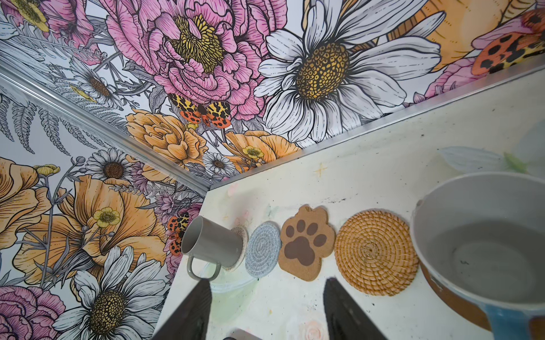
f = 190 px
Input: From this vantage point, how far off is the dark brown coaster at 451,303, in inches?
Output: 7.5 in
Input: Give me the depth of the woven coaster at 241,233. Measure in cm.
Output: 48.4 cm
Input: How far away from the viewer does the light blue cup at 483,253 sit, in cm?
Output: 18.2 cm
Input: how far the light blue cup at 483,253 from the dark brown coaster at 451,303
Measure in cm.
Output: 5.5 cm
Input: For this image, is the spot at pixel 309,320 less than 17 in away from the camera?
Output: yes
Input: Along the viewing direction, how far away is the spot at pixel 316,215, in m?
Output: 0.352 m
